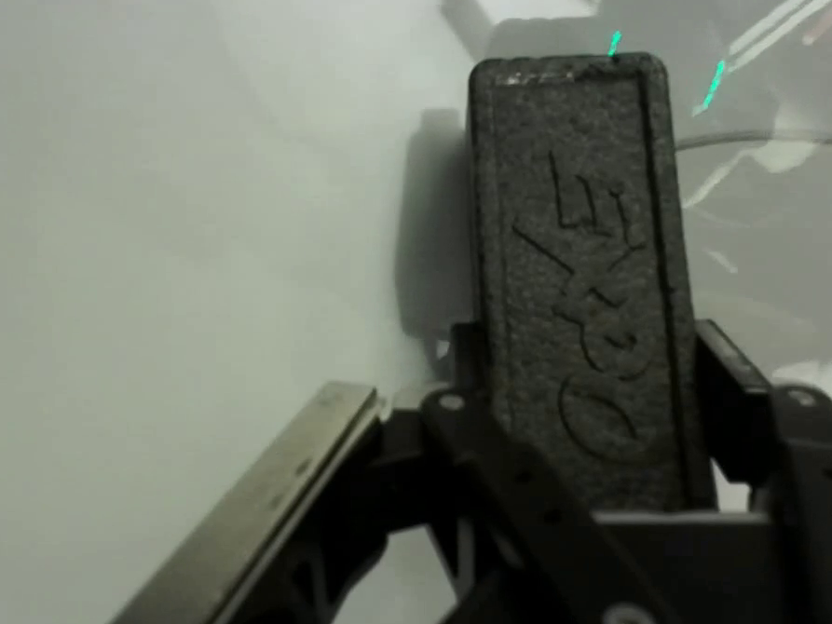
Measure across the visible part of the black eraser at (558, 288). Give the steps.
Physical span ≈ 4.9 cm
Opposite edges: (477, 298), (687, 274)
Apparent span = √((687 - 477)² + (298 - 274)²) = 211 px
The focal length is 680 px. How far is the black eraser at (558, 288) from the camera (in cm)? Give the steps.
Depth = focal length · physical span / apparent span = 680 · 4.9 / 211 = 15.8 cm
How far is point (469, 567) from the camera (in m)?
0.10
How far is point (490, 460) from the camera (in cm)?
9.9
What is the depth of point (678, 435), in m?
0.15
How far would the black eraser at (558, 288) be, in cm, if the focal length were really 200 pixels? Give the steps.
Depth = focal length · physical span / apparent span = 200 · 4.9 / 211 = 4.6 cm
